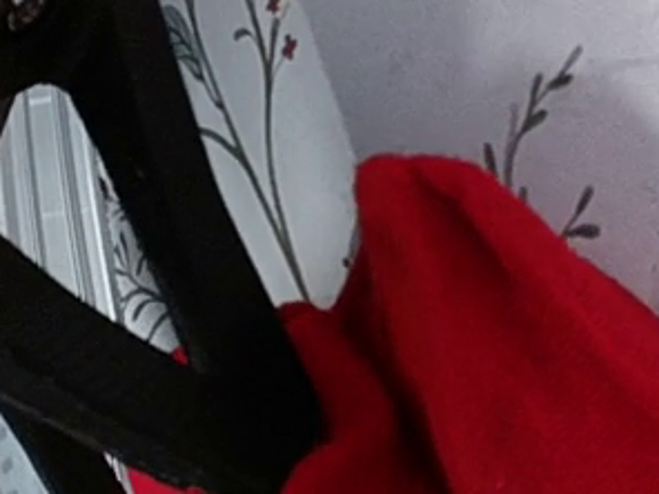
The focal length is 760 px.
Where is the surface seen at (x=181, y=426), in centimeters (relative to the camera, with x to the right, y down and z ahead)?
(-1.5, 1.8, 7.6)

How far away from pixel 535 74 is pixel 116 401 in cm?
6.0

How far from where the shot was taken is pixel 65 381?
6.9cm

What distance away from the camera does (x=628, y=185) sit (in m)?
0.078

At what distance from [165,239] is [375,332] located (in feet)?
0.093

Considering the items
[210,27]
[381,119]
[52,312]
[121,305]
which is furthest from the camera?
[121,305]

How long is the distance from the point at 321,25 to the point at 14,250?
6.6 cm

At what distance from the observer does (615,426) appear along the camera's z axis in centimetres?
6.8

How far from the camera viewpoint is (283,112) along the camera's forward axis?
0.125 m

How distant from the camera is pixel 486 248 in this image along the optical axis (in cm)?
8.3

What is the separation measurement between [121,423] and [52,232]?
149 millimetres

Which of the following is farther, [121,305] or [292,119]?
[121,305]

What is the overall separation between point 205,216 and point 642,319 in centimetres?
5.1

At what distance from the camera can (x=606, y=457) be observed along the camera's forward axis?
0.068 m

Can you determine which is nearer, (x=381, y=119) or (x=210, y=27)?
(x=381, y=119)

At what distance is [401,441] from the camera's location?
85 mm

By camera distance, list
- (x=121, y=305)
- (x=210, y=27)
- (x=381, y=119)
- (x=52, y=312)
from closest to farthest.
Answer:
(x=52, y=312), (x=381, y=119), (x=210, y=27), (x=121, y=305)

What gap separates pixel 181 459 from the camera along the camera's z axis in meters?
0.075

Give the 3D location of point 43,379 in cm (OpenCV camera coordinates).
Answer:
(-2.7, 1.2, 6.8)

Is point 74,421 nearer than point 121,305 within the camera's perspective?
Yes

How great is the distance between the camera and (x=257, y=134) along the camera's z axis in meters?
0.131

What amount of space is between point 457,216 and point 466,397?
2.1 cm

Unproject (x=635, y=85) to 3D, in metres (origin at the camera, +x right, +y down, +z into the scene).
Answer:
(0.033, -0.018, 0.078)
